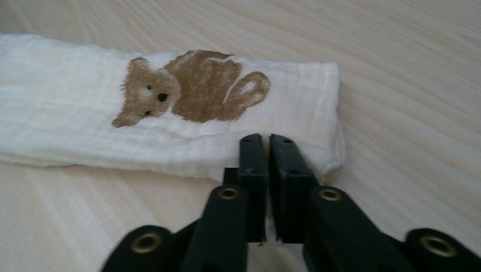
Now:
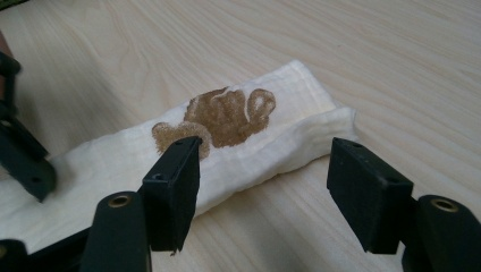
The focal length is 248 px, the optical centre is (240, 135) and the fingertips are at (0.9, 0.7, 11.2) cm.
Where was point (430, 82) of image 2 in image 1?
[425, 49]
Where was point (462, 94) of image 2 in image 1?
[462, 63]
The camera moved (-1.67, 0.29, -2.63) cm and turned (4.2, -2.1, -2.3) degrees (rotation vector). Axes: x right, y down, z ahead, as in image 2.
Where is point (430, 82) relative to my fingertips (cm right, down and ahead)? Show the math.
In image 1: (425, 49)
Lens distortion: small
Without the rotation = (425, 49) rotated by (-4.2, 2.1, 2.3) degrees = (438, 74)
Parallax in x = 438 - 430 = 8 px, too small to triangulate
Depth: about 17.6 cm
Right of the camera: about 13.7 cm
Down from the camera: about -3.9 cm
Offset = (right, down, depth) - fingertips = (13.7, -3.9, 17.6) - (0.9, 0.7, 11.2) = (12.8, -4.6, 6.4) cm
Between the fingers? no
